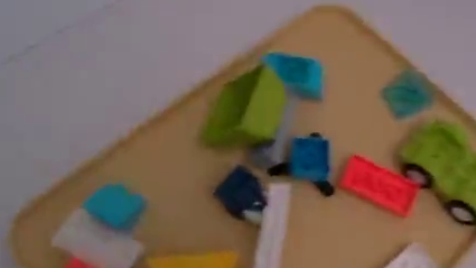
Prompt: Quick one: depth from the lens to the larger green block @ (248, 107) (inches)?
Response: 14.1

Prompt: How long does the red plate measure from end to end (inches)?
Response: 2.7

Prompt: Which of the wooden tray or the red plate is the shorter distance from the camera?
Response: red plate

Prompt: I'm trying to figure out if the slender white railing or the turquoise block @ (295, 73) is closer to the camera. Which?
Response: slender white railing

